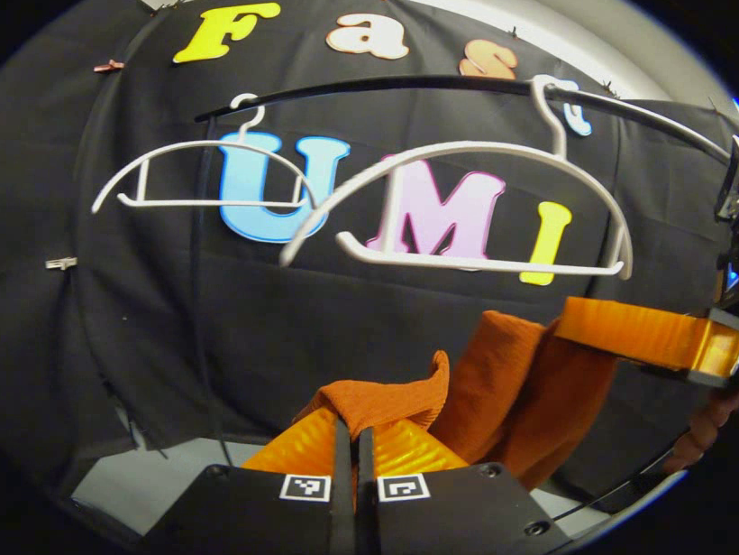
How far is the spot at pixel (443,315) to the spot at pixel (204,224) (centimetres)? Format: JSON -> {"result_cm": 69.9}
Which is the more faraway one, the spot at pixel (297,55) or the spot at pixel (412,404)? Format: JSON -> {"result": "spot at pixel (297,55)"}
Which is more close to camera, the spot at pixel (204,224) or the spot at pixel (443,315)? Format: JSON -> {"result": "spot at pixel (204,224)"}
What is the true 3D distance from the spot at pixel (231,194) to the spot at pixel (297,55) (centimetres)? Format: JSON -> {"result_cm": 49.2}
How far is it from the spot at pixel (114,295) over to the spot at pixel (412,404) (centimetres)? Format: JSON -> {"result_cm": 97.8}
